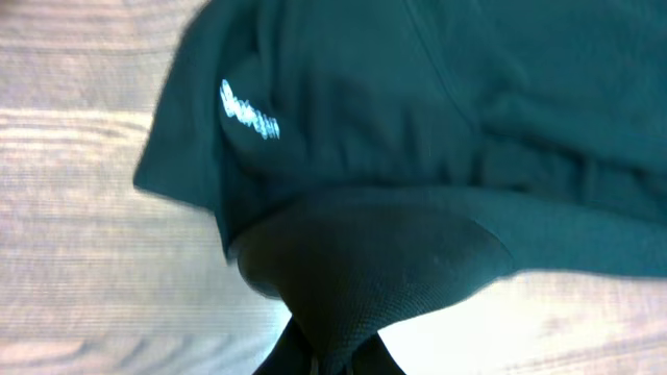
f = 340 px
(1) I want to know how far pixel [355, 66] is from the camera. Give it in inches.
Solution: 9 in.
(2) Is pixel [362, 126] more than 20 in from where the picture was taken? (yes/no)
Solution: No.
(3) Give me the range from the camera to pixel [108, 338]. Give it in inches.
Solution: 9 in.
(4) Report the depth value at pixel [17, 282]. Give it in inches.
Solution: 9 in.
